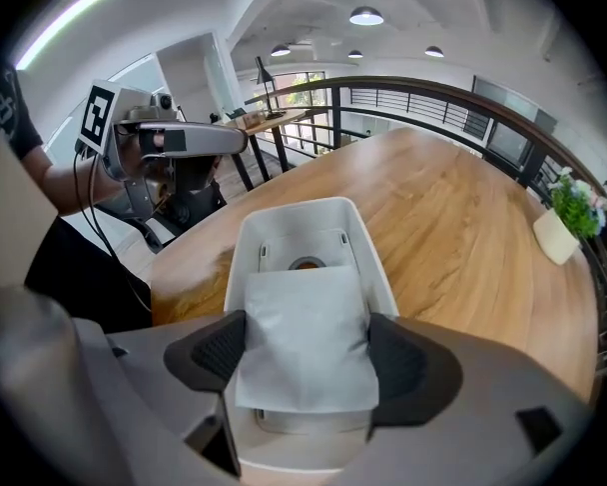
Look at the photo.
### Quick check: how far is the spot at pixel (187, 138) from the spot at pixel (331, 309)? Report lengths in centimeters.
About 18.3 cm.

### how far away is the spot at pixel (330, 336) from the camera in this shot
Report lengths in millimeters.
I'd say 82 mm.

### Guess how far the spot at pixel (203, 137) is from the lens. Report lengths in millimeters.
I'd estimate 104 mm.

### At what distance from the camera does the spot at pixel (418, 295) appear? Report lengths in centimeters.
About 14.2 cm.

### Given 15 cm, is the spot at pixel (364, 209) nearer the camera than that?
No.

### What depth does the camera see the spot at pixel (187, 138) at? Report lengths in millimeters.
Roughly 99 mm from the viewpoint.

